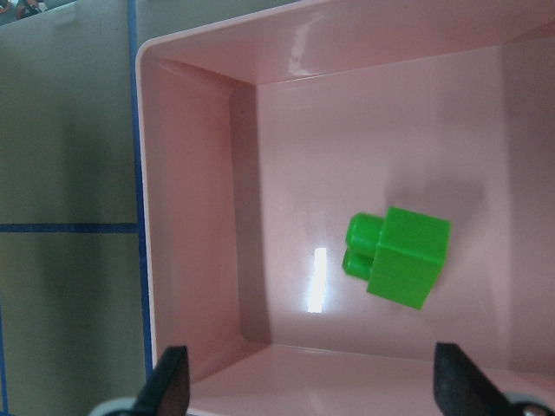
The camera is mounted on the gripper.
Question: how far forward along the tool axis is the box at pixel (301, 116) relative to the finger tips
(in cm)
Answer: approx. 18.0 cm

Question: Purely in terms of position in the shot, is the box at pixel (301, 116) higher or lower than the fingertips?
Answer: higher

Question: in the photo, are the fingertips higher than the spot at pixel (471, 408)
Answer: yes

